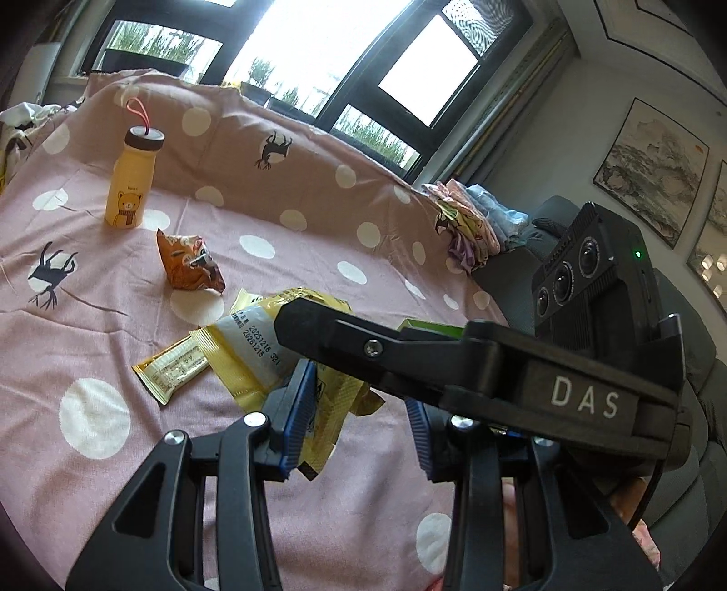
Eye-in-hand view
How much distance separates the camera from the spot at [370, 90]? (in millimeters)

~1075 mm.

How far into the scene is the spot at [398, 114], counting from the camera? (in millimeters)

~1239 mm.

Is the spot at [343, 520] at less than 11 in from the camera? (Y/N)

Y.

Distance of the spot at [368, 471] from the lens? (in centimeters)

~22.8 cm.

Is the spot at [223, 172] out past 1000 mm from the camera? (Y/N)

N.

